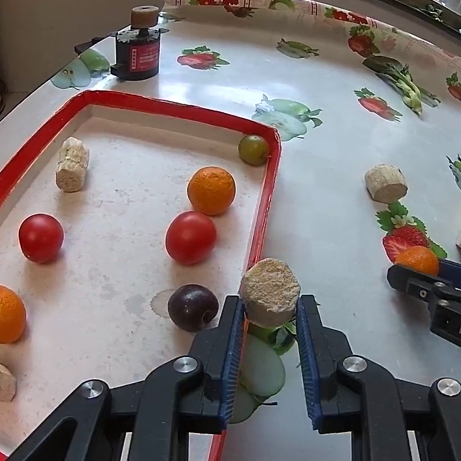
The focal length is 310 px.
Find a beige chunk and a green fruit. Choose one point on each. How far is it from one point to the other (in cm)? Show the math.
Beige chunk: at (270, 300), depth: about 11.8 cm
Green fruit: at (254, 149), depth: about 26.3 cm
Gap across the image: about 9.4 cm
Depth gap = 26.3 - 11.8 = 14.5 cm
Straight-line distance = sqrt(gap across the image^2 + depth gap^2) = sqrt(9.4^2 + 14.5^2) = 17.3 cm
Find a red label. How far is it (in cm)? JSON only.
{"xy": [138, 54], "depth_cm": 30.9}
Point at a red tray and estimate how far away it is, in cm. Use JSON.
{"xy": [92, 97], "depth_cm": 25.7}
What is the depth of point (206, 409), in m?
0.07
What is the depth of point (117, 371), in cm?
14.7
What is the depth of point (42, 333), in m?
0.14
